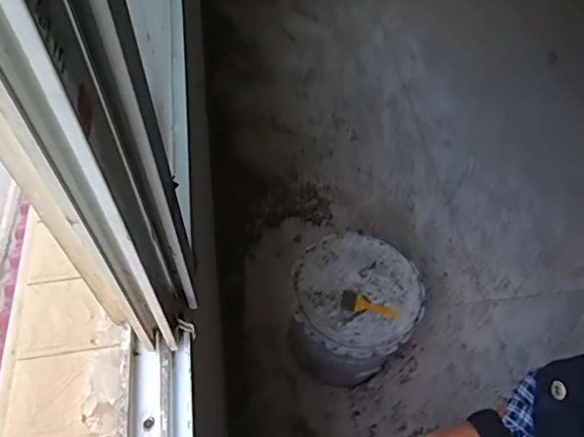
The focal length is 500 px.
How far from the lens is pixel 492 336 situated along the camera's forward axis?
1417mm

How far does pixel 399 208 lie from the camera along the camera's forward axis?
5.330 feet

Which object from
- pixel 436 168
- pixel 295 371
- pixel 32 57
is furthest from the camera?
pixel 436 168

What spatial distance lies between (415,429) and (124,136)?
1184 mm

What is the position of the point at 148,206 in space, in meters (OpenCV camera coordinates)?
(-0.125, -0.010, 0.434)

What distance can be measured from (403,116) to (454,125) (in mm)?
186

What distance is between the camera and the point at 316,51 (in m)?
1.982

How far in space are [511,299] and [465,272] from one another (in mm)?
148

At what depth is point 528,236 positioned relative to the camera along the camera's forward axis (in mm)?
1576

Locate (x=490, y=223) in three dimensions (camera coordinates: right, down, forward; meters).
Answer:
(0.630, 0.015, 1.582)

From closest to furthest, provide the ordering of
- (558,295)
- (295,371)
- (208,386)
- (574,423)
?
(574,423) → (208,386) → (295,371) → (558,295)

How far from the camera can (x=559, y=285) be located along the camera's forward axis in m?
1.485

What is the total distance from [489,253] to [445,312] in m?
0.256

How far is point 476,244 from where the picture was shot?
1.550 metres

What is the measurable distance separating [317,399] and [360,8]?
1604mm

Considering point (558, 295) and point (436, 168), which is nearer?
point (558, 295)

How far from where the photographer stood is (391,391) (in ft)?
4.380

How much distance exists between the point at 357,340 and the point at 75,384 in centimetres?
64.1

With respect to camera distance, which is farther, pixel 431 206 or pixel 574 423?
pixel 431 206

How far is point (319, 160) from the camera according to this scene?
170.9cm

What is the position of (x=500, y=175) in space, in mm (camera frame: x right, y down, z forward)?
(709, -146, 1701)

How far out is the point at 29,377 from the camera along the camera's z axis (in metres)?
0.590

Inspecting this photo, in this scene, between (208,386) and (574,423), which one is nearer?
(574,423)
